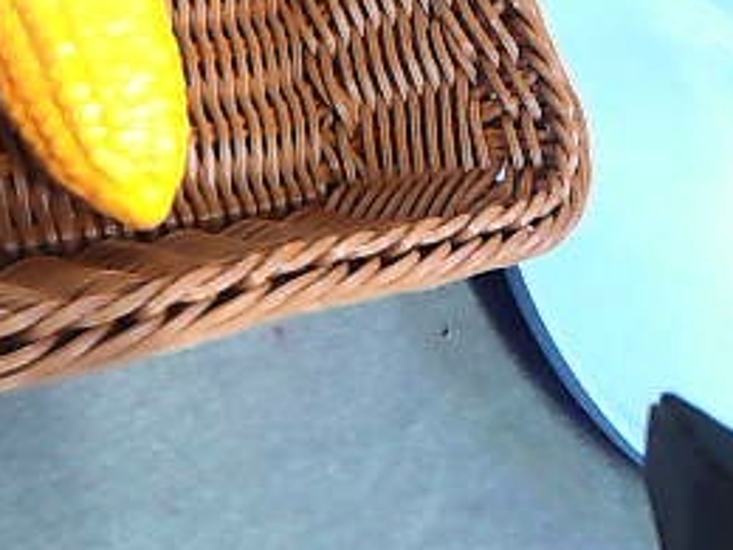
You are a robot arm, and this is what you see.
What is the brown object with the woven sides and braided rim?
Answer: It is a wicker basket.
Compared with pixel (711, 390), is pixel (314, 266) closer to the camera? Yes or no?
Answer: yes
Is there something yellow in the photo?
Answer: Yes, there is something yellow in the photo.
Report the depth value at the brown wicker basket at (207, 294). (Unit: mm) Digits only.
Answer: 249
Between pixel (314, 266) and pixel (711, 390), what's the distance? (Unit: mm) Digits only.
Answer: 191
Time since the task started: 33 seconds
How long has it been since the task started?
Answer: It has been 33 seconds since the task started.
Pixel (475, 362) from the brown wicker basket at (207, 294), distance? (Unit: mm) Digits only.
Answer: 136
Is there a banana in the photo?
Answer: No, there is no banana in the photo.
